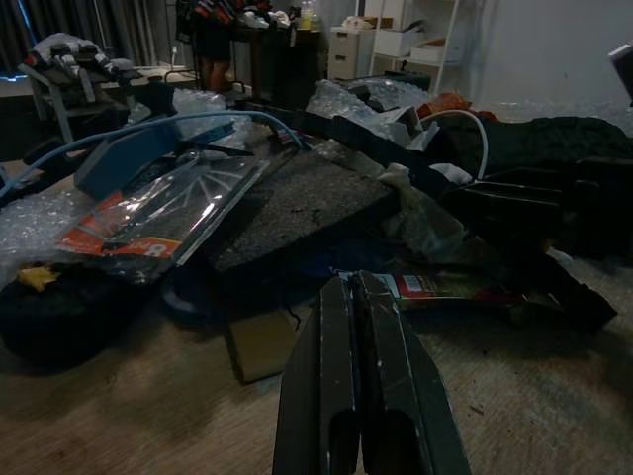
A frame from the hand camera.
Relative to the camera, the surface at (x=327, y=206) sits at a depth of 28 centimeters.
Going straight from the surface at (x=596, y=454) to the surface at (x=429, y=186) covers 19 centimeters.
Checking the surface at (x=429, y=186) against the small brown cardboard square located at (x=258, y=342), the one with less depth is the small brown cardboard square located at (x=258, y=342).
